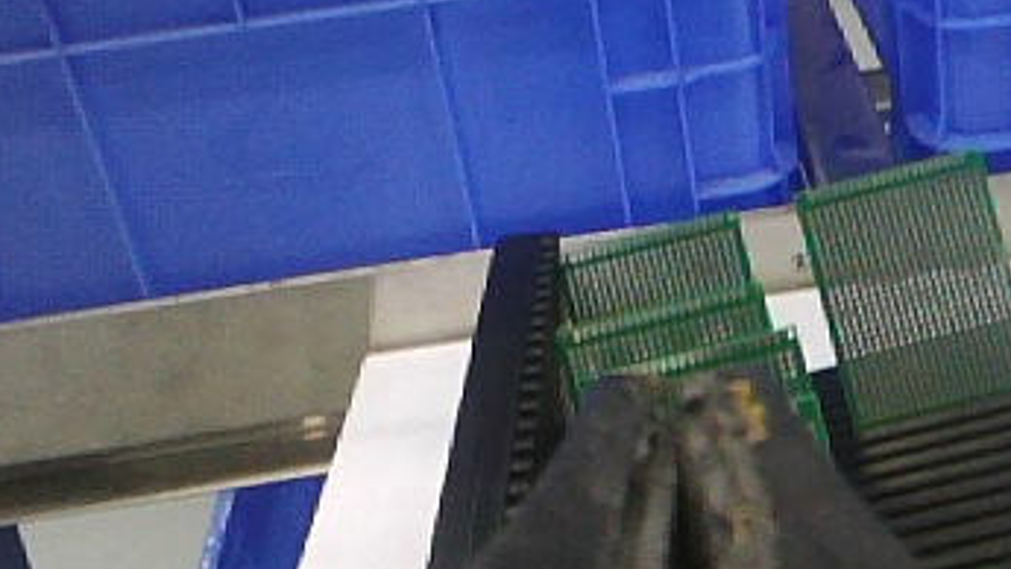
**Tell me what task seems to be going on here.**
The gripper seems to be handling green boards held in a black slotted rack.

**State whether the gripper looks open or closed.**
Closed or nearly closed

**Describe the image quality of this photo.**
Somewhat blurry and grainy

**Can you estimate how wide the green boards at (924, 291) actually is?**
approx. 2.3in

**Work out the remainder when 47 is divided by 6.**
The remainder is 5, since 6 times 7 is 42.

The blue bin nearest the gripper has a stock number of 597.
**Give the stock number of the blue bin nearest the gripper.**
597

